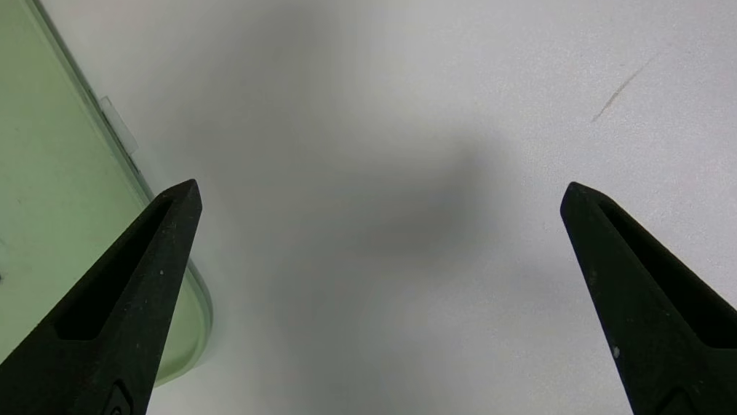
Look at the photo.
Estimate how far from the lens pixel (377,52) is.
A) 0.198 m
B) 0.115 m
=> A
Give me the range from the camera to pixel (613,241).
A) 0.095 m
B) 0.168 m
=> A
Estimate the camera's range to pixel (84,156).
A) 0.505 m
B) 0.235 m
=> B
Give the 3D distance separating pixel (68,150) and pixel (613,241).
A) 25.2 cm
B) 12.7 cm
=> A
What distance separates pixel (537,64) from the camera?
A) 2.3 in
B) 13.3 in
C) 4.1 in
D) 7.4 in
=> D
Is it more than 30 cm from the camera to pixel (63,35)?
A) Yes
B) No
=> B
